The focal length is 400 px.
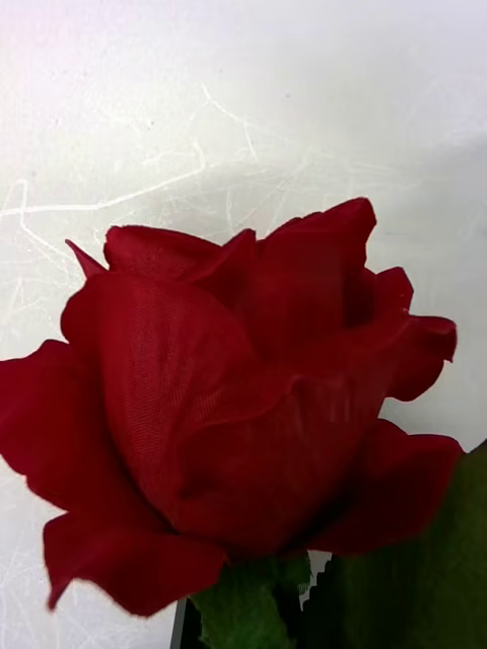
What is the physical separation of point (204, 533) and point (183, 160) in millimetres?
108

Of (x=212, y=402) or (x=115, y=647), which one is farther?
(x=115, y=647)

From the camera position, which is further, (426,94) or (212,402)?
(426,94)

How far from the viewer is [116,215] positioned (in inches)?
5.00

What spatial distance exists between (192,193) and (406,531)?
0.109 m

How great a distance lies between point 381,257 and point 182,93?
0.277 feet

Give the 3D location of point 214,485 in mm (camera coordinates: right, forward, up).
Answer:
(-5, 70, -29)

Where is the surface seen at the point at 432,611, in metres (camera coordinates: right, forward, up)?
(0.036, 0.074, -0.054)

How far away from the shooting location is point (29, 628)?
0.382ft

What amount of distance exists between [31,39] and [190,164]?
0.230ft

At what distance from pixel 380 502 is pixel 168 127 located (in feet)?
0.407

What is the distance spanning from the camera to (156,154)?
0.422 ft

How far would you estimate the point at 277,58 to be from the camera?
0.131m

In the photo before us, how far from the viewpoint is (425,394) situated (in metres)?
0.122

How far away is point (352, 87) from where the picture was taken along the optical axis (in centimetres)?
13.0

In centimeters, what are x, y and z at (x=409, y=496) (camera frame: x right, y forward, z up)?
(3.4, 8.1, -3.5)

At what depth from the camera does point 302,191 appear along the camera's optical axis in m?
0.127

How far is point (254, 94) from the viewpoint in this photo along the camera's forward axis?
13.0cm

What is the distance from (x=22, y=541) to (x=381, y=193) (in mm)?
155

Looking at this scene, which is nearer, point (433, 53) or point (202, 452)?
point (202, 452)

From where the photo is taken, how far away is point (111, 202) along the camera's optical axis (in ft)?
0.418
